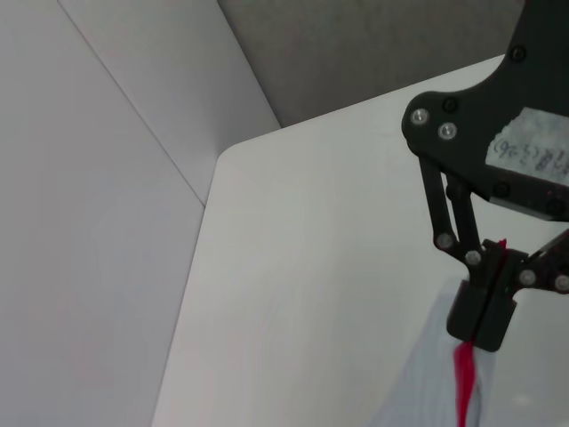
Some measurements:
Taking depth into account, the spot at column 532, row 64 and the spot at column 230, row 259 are 0.184 m apart.
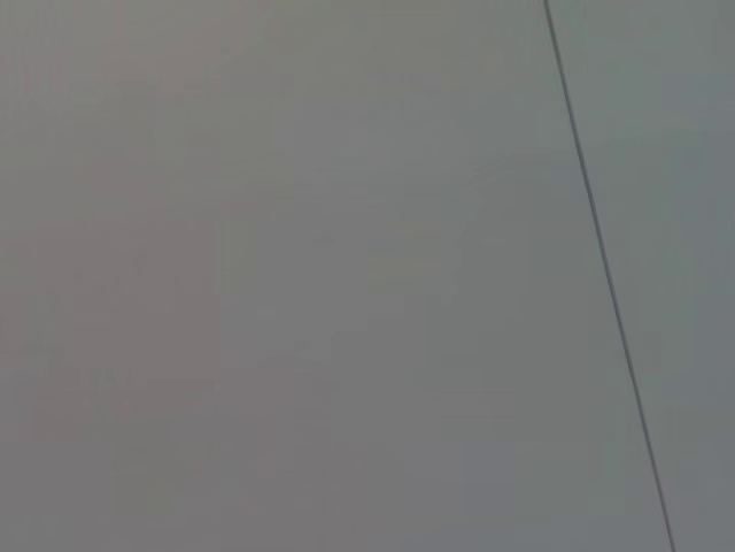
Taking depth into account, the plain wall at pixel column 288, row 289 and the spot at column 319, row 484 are 0.102 m apart.
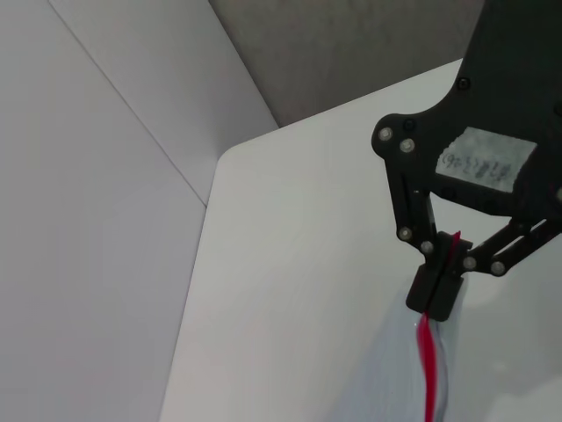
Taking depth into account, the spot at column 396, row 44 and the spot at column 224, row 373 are 0.266 m apart.
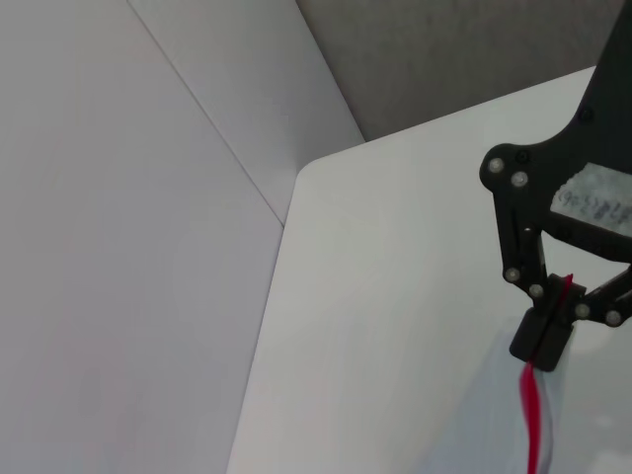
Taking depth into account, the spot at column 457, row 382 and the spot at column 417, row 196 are 0.106 m apart.
